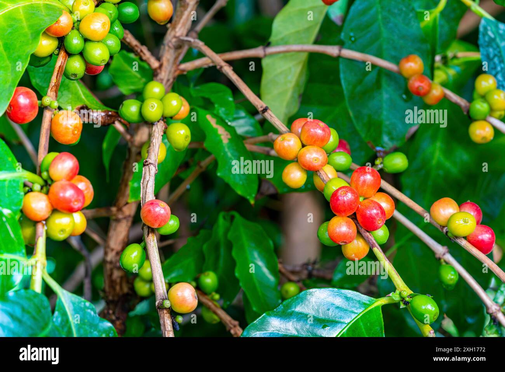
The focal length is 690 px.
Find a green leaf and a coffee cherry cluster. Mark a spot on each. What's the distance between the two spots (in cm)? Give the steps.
Green leaf: at (321, 316), depth ~ 31.2 cm
Coffee cherry cluster: at (359, 206), depth ~ 30.8 cm
Offset across the image ~ 5.2 cm
Depth offset = 31.2 - 30.8 = 0.4 cm
Distance = sqrt(offset across the image**2 + depth offset**2) = sqrt(5.2**2 + 0.4**2) = 5.2 cm
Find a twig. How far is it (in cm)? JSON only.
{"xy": [320, 173], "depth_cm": 32.6}
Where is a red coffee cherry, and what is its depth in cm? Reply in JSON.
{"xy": [23, 105], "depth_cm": 29.9}
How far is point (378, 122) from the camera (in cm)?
41.0
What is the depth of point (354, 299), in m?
0.32
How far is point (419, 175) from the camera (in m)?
0.46
